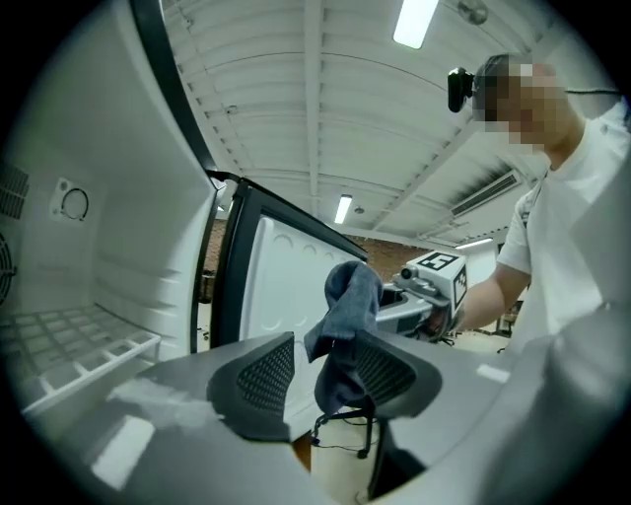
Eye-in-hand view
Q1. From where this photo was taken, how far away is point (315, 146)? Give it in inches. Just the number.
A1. 67.3

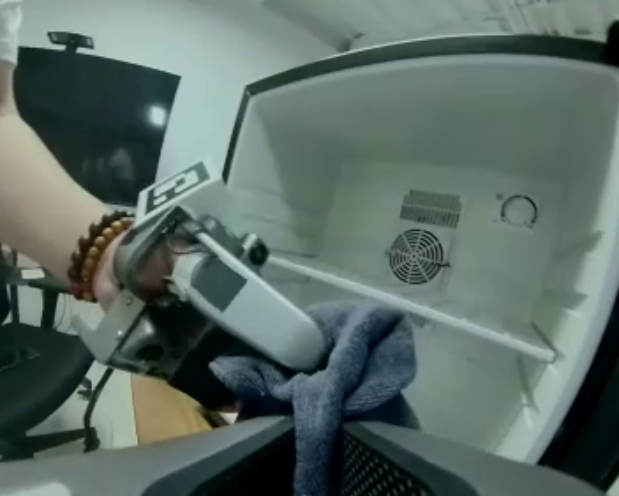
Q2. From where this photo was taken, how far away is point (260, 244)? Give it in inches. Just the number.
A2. 8.2

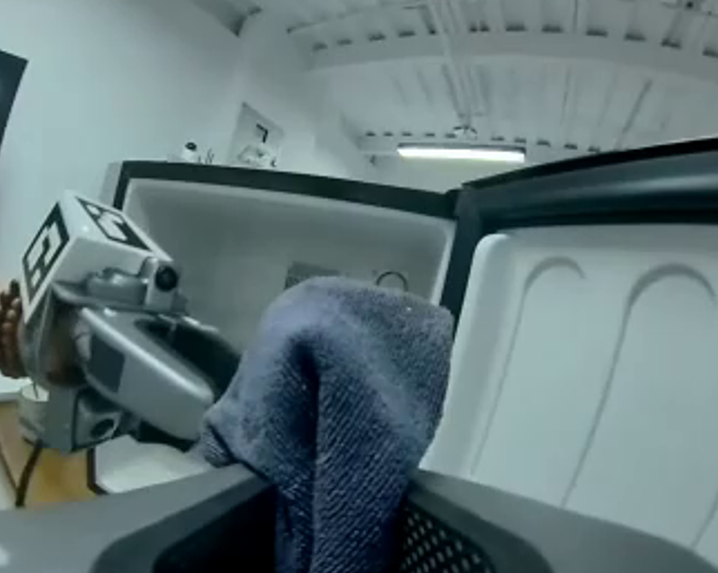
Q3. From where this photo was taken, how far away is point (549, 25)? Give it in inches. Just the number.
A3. 65.0

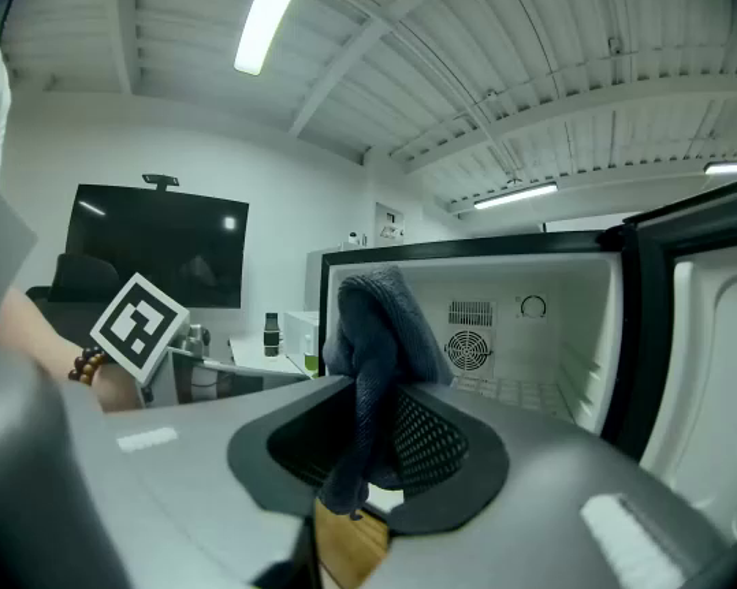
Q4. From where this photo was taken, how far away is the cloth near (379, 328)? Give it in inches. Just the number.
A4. 3.7

